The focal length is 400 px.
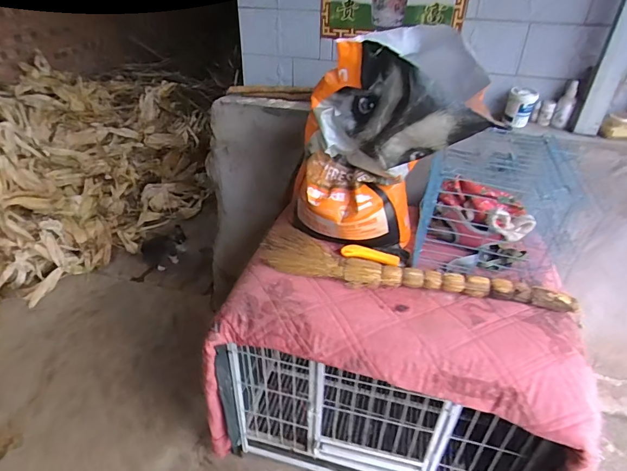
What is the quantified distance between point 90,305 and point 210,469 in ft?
3.144

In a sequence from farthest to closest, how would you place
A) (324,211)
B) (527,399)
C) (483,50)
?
1. (483,50)
2. (324,211)
3. (527,399)

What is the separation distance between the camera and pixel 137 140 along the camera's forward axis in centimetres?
245.9

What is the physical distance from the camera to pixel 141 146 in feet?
8.006

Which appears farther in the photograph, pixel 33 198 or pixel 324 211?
pixel 33 198

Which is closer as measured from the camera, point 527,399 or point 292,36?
point 527,399

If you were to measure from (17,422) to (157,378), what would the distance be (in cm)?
47.0

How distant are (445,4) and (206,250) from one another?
148.9cm

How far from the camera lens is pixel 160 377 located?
5.167 feet

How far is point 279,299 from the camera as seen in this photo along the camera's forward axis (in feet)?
2.913

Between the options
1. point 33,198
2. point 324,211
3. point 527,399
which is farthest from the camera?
point 33,198

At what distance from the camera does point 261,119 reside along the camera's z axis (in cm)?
132.3

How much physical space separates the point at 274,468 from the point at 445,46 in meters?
1.310

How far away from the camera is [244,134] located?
1364 mm

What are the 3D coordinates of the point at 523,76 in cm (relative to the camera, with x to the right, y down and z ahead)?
(57.8, -43.7, 110.4)

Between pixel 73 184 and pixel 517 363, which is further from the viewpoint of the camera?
pixel 73 184

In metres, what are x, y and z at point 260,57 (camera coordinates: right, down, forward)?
(-0.174, -0.582, 1.312)

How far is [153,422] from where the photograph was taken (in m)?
1.445

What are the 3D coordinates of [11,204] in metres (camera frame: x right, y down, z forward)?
(-1.391, -0.143, 1.848)

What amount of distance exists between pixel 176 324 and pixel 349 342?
115.3 cm

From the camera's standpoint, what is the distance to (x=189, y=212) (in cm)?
233.7

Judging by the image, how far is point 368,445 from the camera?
109.7cm

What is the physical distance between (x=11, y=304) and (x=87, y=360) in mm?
518
